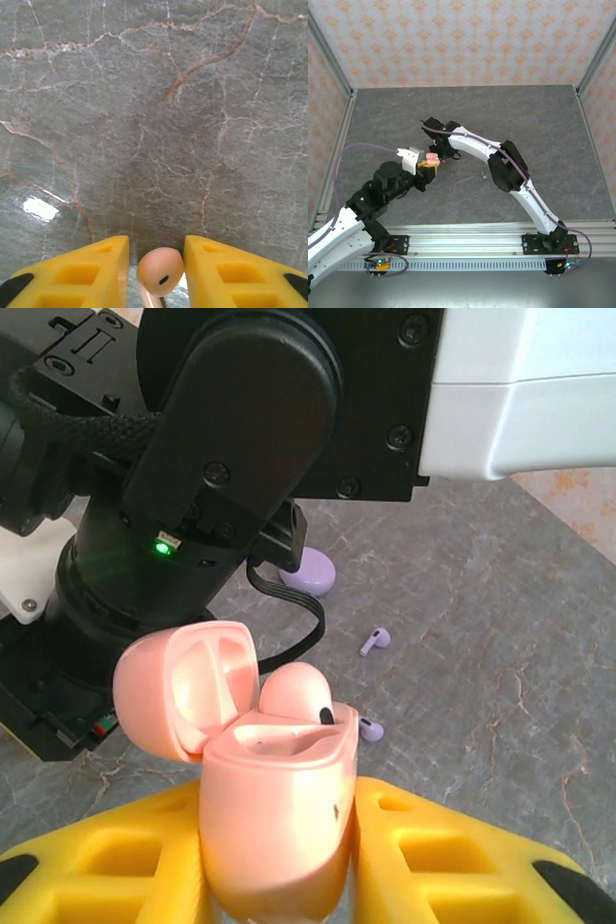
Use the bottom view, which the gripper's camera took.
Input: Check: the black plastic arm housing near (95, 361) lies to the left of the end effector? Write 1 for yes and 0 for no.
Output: 1
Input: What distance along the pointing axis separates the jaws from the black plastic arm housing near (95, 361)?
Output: Still 3.2 in.
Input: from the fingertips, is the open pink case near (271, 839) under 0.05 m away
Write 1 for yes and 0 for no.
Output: 1
